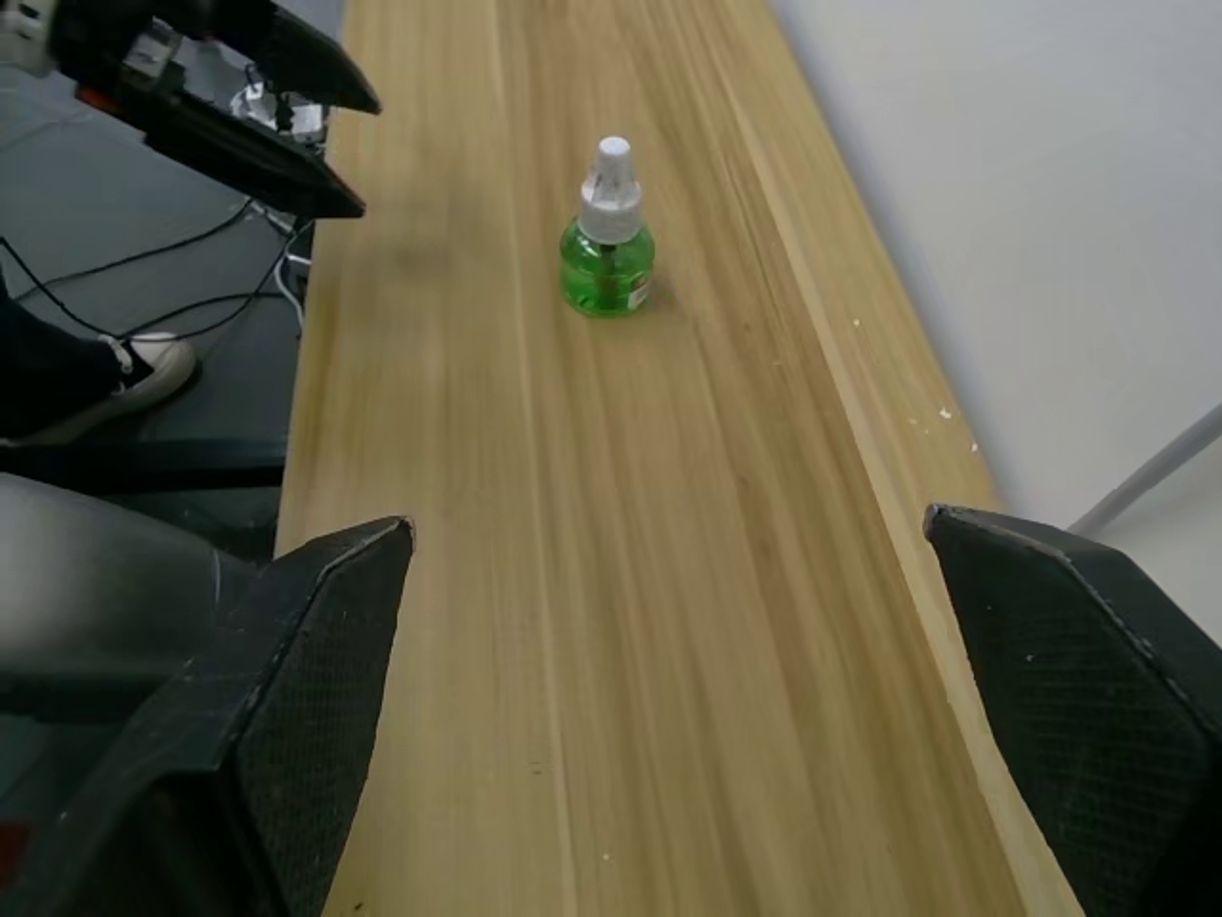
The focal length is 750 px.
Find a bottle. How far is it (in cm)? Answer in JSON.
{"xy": [608, 243], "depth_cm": 32.4}
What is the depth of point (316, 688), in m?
0.070
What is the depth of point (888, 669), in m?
0.272
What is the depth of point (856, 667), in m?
0.272
